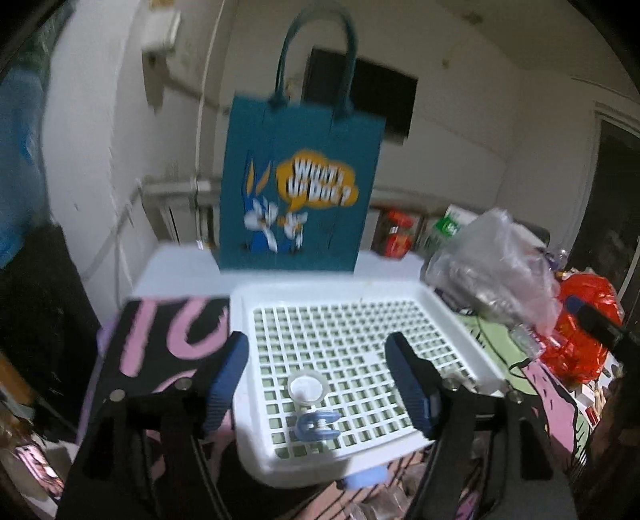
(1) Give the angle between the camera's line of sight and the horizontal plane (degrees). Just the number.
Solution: 28
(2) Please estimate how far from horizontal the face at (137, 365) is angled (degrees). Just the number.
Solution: 0
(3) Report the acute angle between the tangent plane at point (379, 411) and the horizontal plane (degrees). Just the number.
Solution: 1
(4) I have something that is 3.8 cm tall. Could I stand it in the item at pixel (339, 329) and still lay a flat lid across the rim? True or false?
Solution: False.
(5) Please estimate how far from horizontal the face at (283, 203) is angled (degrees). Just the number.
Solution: 85
